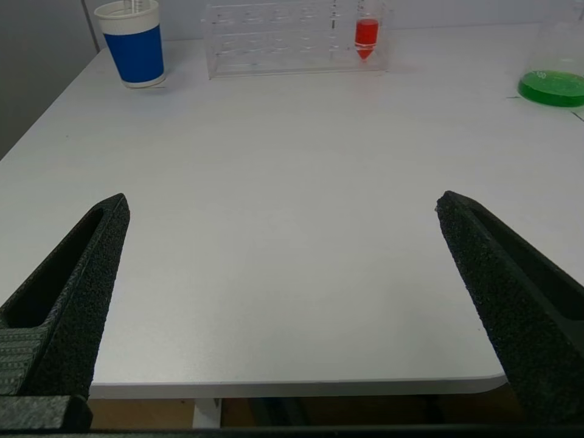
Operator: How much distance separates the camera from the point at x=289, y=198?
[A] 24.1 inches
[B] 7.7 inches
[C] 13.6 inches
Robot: [C] 13.6 inches
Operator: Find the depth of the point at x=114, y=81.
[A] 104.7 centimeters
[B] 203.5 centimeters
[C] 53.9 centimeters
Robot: [C] 53.9 centimeters
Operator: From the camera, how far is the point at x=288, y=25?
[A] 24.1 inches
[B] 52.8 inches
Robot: [A] 24.1 inches
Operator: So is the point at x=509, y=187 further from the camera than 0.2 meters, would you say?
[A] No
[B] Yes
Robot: [B] Yes
